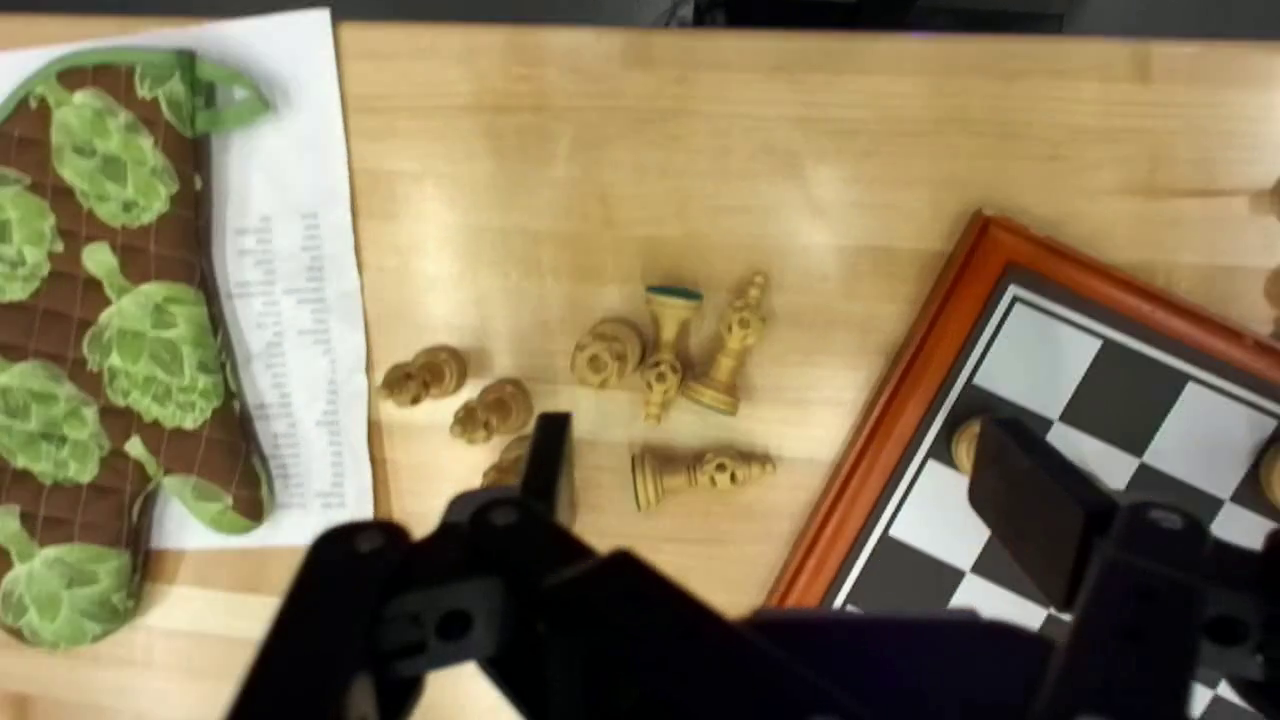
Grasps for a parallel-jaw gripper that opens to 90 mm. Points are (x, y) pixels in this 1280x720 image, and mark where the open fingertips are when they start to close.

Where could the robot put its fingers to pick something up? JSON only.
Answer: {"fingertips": [[417, 329], [444, 416]]}

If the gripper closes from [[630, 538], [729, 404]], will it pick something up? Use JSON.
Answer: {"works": false, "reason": "blocked"}

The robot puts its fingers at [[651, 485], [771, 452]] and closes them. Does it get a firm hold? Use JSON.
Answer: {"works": false, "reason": "finger_hits_object"}

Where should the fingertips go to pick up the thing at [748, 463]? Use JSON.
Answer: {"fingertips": [[692, 431], [713, 505]]}

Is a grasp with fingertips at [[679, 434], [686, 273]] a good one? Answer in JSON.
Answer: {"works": true}

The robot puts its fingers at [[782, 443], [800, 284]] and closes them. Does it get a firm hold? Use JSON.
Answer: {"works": false, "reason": "misses"}

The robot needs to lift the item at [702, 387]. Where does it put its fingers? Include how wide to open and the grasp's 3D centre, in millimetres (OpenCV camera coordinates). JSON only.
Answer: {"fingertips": [[665, 432], [678, 274]], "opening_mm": 78, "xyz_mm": [15, -3, 358]}

